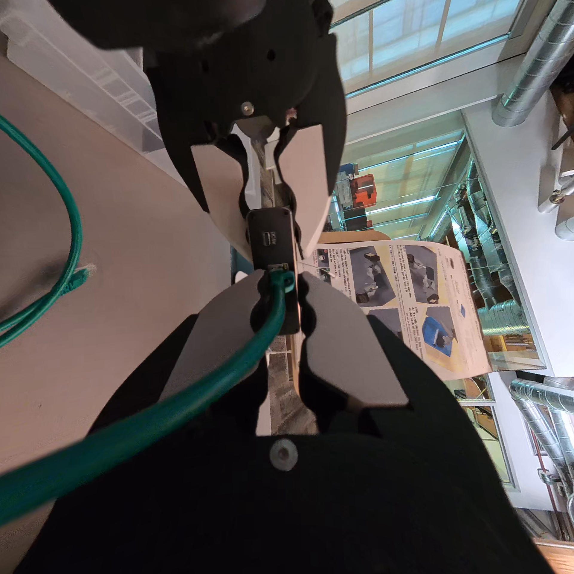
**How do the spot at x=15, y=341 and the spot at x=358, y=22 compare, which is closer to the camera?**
the spot at x=15, y=341

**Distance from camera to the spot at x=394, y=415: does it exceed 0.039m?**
yes

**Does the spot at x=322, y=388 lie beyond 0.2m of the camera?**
no

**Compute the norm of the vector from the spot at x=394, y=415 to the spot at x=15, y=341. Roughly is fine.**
about 0.3m

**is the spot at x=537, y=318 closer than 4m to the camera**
yes

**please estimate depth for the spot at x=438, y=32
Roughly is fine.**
about 2.4m

